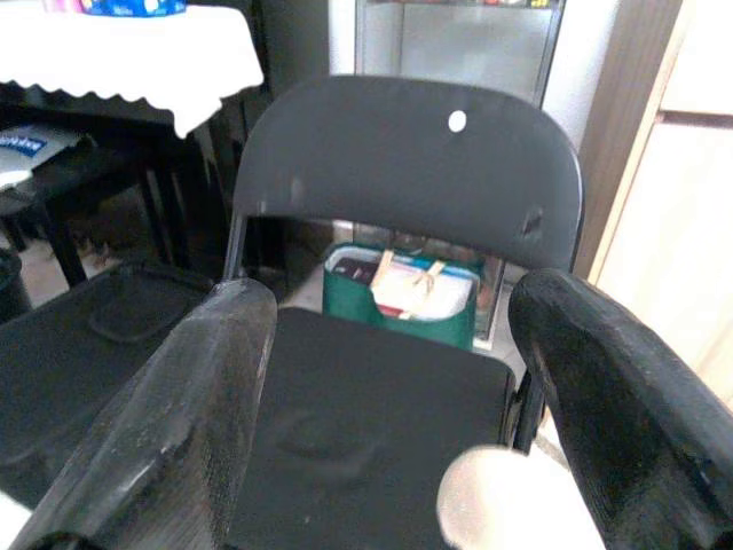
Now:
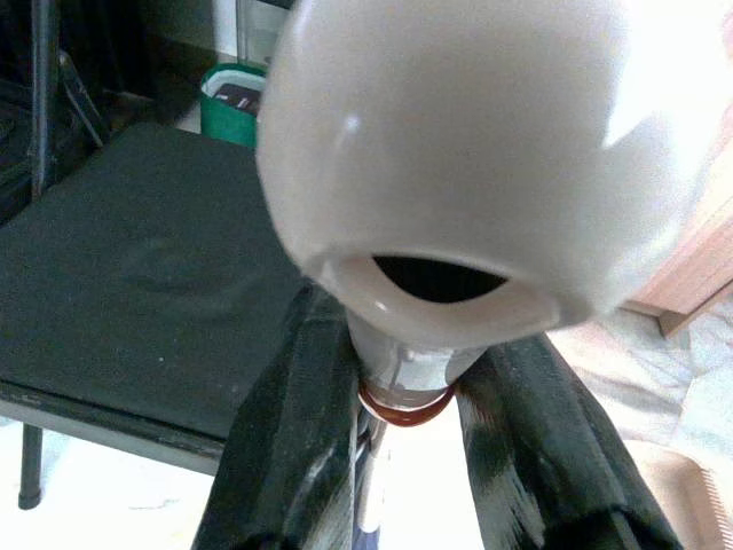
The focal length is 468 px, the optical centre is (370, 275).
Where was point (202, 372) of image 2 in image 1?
[340, 534]
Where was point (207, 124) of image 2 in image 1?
[330, 294]
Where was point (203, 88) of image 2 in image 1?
[326, 264]
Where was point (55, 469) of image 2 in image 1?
out of view
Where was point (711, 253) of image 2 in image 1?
out of view
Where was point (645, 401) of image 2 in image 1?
out of view
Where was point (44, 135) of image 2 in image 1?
hidden
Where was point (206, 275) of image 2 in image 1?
[340, 441]
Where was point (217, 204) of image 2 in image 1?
[346, 376]
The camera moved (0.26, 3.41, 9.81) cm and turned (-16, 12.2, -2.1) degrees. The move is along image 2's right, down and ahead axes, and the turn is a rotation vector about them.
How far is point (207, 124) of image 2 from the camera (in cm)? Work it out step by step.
In image 1: (330, 294)
Lens distortion: small
Without the rotation = (330, 294) rotated by (16, -12.2, 2.1) degrees = (225, 155)
Parallax in y = 155 − 124 = 31 px
Pixels from centre = 155 − 275 = -120 px
Depth = (focal length × move down − pixels from centre × move ahead) ÷ parallax = (468 × 3.41 − (-120) × 9.81) ÷ 31 = (1595.88 − (-1177.2)) ÷ 31 = 2773.08 ÷ 31 = 89.5 cm
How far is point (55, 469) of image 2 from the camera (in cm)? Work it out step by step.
In image 1: out of view, so can't triangulate
Estimated depth ≈ 67.8 cm
